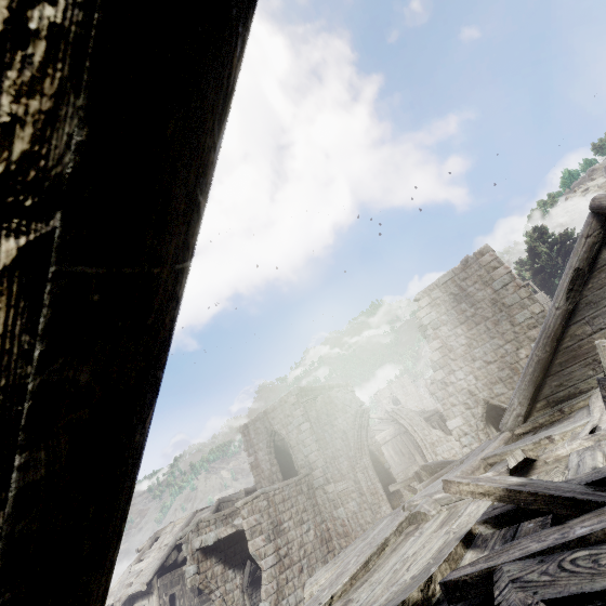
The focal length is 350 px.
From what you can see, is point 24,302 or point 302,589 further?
point 302,589

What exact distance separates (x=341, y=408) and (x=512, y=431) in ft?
40.1

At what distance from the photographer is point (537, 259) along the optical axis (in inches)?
2081

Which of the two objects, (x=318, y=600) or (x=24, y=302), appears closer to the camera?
(x=24, y=302)

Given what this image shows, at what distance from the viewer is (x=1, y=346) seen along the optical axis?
1.72ft

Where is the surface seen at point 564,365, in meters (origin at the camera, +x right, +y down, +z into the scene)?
(5.75, 1.35, 7.47)

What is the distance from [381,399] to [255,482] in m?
34.6

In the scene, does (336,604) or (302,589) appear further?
(302,589)

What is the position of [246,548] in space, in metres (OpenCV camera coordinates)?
(-2.88, 12.60, 18.32)

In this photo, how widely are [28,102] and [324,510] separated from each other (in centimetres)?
2167

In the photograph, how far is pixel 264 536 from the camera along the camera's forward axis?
15.8 meters

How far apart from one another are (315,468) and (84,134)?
69.8ft

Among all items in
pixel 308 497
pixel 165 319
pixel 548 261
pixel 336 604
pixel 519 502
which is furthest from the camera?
pixel 548 261

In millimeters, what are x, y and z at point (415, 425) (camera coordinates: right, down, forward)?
(5387, 5838, 16555)

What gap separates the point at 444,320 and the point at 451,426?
4.79m

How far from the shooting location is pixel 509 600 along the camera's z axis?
1.47m

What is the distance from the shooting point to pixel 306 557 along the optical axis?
16.7m

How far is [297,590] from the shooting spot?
1551 cm

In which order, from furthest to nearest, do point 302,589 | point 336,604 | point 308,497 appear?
point 308,497 → point 302,589 → point 336,604

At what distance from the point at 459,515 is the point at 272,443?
1967 centimetres

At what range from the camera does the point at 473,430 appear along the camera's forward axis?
49.1ft

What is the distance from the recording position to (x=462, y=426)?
50.1 feet

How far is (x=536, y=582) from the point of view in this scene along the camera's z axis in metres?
1.46
